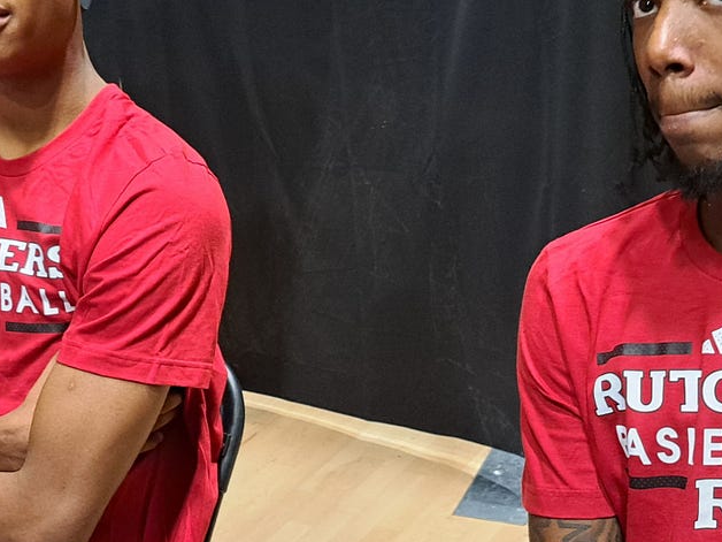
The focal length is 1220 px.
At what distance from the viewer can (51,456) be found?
1.47m

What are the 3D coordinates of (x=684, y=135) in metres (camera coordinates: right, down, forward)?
(0.28, -0.12, 1.05)

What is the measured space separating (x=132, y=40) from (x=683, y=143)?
8.13 feet

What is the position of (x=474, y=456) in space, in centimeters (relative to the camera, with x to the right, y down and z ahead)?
(28, 46, 301)

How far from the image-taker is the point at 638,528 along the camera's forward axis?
1137mm

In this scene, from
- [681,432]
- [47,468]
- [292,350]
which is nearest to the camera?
[681,432]

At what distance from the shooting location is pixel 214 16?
315cm

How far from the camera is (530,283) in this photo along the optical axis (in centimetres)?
125

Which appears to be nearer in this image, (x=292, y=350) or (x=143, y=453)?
(x=143, y=453)

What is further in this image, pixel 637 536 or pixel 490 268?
pixel 490 268

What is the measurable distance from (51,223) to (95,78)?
10.0 inches

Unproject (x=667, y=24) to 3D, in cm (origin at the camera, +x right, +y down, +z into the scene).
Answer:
(27, -22, 104)

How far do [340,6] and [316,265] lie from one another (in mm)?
666

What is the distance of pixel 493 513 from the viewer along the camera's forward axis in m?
2.79

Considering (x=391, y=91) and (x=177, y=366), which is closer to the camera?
(x=177, y=366)

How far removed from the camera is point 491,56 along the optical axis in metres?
2.74

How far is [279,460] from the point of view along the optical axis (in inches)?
122

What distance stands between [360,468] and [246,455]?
1.00 ft

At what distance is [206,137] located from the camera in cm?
326

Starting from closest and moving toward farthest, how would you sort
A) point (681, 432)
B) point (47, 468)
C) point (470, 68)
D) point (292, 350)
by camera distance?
point (681, 432)
point (47, 468)
point (470, 68)
point (292, 350)

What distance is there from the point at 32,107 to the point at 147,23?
1.64 meters

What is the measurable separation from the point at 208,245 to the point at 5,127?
37 cm

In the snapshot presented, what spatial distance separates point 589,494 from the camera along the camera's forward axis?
1181mm
